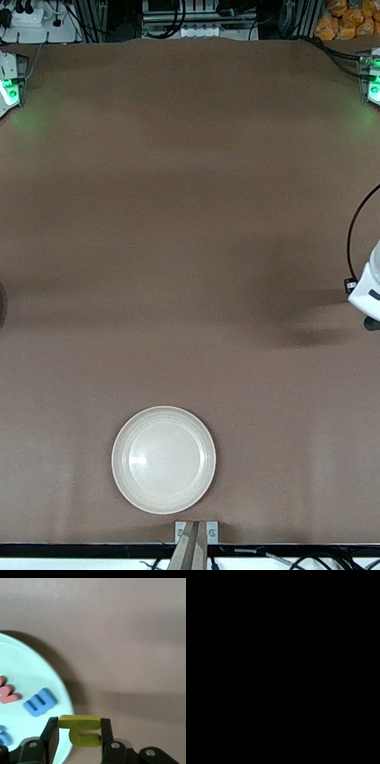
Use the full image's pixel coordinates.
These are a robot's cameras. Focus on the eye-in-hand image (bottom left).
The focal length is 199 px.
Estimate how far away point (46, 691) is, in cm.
23.4
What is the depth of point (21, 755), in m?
0.106
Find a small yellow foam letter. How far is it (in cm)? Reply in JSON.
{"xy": [80, 729], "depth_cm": 14.9}
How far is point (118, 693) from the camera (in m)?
0.224
